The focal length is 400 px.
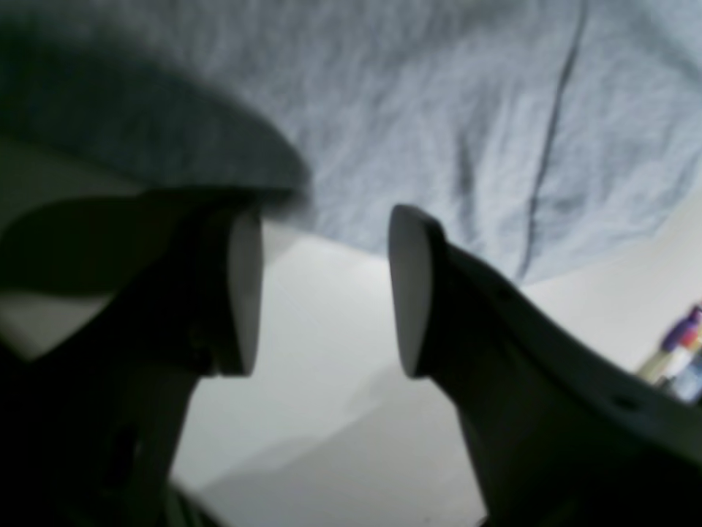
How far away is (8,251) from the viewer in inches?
3.62

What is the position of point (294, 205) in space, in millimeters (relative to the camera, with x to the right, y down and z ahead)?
(-19, -19, 129)

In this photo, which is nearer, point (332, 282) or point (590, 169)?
point (332, 282)

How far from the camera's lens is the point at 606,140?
205 millimetres

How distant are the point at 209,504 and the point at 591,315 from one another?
1.025 feet

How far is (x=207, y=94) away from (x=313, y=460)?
0.186 meters

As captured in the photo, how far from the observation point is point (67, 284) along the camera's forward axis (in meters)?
0.104

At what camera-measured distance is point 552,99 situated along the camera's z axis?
167 millimetres

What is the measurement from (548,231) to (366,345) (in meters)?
0.113

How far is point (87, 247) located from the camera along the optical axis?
102 mm

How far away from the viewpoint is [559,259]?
0.224m

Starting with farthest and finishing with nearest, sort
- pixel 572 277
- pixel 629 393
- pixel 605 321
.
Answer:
pixel 605 321, pixel 572 277, pixel 629 393

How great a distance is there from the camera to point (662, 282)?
0.435 metres

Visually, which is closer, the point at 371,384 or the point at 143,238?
the point at 143,238

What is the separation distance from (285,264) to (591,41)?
14.7 centimetres

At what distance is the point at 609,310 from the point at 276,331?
337 mm

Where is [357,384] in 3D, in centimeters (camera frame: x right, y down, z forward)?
(0.3, 6.0, 19.8)

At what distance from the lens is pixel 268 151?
4.59 inches

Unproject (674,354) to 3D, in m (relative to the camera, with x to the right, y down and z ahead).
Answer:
(0.508, 0.144, 0.662)

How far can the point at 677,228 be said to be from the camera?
0.365 metres

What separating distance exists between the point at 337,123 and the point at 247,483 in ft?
0.549

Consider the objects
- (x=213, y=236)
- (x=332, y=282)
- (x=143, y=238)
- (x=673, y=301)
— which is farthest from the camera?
(x=673, y=301)
